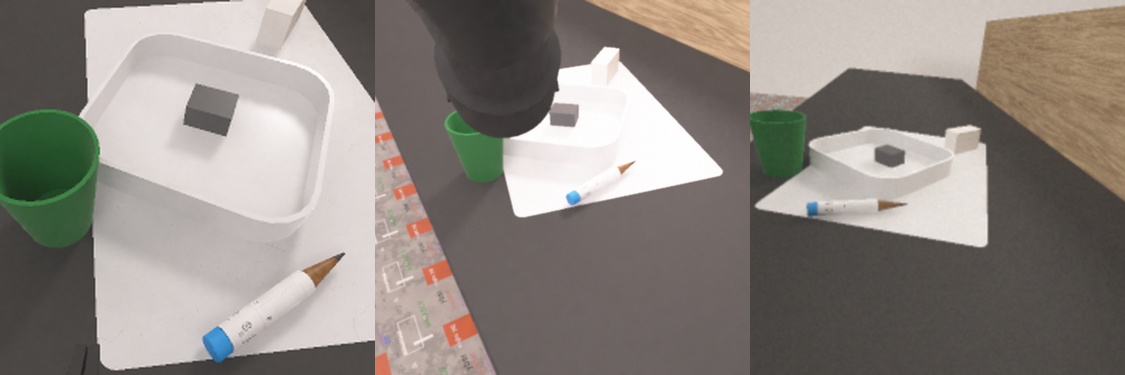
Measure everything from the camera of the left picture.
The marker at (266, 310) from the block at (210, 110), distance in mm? 173 millimeters
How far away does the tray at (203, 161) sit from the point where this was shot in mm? 347 millimeters
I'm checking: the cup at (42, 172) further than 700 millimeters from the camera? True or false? false
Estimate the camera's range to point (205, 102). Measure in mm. 353 millimeters
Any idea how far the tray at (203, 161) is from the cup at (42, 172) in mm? 143 millimeters
